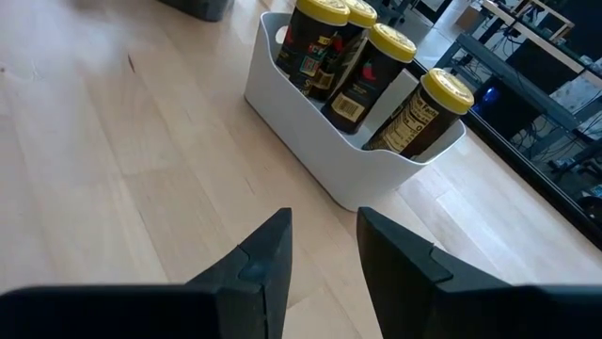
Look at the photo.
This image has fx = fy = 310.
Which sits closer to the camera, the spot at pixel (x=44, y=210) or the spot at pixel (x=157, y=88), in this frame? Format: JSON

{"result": "spot at pixel (x=44, y=210)"}

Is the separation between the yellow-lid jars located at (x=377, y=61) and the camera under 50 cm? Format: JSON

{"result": true}

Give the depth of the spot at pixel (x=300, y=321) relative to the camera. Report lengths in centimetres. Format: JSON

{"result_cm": 19.8}

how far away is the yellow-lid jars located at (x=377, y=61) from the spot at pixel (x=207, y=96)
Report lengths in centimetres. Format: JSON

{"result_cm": 16.6}

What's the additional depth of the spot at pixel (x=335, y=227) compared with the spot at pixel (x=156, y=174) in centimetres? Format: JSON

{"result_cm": 3.6}

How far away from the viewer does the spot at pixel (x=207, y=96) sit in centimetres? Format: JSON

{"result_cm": 30.1}

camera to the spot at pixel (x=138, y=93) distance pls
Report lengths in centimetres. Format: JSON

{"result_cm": 26.8}

